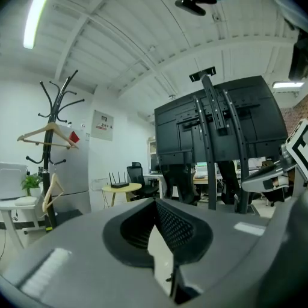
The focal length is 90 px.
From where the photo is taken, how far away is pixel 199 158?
64.2 cm

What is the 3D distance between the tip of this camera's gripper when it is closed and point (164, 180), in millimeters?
1444

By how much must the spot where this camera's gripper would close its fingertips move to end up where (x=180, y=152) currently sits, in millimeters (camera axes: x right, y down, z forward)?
(223, -62, 652)

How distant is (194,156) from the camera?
676 millimetres

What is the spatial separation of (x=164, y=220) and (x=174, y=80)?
2.507 meters

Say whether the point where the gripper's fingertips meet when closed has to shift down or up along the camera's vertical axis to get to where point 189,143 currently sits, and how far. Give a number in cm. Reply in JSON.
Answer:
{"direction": "up", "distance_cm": 14.3}

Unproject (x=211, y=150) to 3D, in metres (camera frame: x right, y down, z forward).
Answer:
(0.362, -0.021, 0.519)

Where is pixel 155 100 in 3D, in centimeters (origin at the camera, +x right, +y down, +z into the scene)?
(4.8, -162.3, 250.1)

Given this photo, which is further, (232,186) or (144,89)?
(144,89)

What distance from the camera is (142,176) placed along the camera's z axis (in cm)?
239.6

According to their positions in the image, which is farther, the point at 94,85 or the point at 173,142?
the point at 94,85

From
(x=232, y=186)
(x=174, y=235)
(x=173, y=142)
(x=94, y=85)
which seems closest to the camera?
(x=174, y=235)

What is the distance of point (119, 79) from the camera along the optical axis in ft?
5.329

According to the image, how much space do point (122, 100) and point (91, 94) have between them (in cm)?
82.2

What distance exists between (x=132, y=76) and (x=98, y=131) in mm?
1411

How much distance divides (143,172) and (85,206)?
6.149 feet

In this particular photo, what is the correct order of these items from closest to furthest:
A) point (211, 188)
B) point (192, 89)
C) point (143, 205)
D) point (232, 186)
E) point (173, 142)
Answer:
point (143, 205) → point (211, 188) → point (173, 142) → point (232, 186) → point (192, 89)

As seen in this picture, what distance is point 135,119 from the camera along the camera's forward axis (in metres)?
2.848

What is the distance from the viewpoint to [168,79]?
5.681 feet

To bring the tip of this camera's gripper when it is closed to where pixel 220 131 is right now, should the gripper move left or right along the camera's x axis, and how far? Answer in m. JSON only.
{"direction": "right", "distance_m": 0.474}

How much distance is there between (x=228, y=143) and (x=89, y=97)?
2.497 m

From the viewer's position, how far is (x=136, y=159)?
2.581 m

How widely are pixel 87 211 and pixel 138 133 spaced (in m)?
2.434

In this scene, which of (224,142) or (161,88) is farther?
(161,88)

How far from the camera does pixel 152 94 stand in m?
2.260

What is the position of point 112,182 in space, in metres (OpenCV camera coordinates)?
(-0.850, 0.583, 1.706)

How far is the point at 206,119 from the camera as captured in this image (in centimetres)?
60.7
